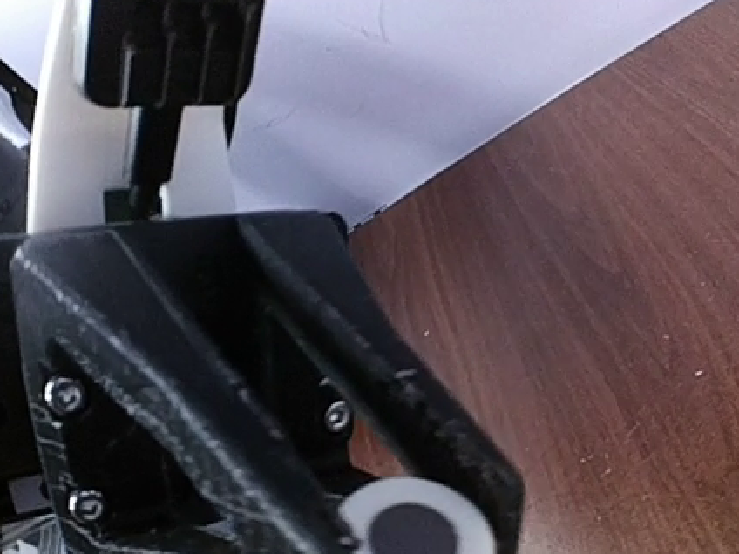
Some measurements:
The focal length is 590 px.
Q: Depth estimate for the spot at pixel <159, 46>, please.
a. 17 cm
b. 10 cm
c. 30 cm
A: b
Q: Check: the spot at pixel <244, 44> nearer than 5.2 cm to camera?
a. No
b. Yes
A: a
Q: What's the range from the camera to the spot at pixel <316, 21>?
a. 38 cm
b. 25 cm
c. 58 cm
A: c
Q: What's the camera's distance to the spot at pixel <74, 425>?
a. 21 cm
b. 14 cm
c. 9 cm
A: c
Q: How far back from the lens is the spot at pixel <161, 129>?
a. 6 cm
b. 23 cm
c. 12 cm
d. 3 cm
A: c
